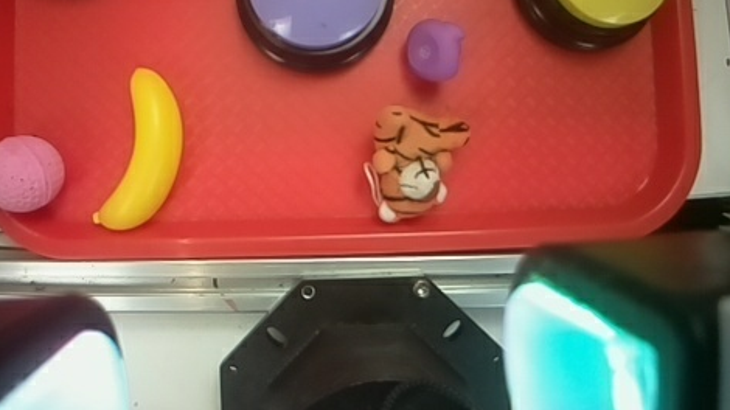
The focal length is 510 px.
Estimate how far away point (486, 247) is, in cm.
28.1
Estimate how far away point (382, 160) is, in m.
0.26
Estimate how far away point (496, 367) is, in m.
0.27
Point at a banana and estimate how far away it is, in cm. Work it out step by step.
Pixel: (145, 187)
Opposite edges: (126, 228), (165, 83)
Span in the image = √((165 − 126)² + (228 − 83)²) = 150 px
True span ≈ 8.0 cm
Distance = focal length × true span / span in the image = 510 × 8.0 / 150 = 27.2 cm
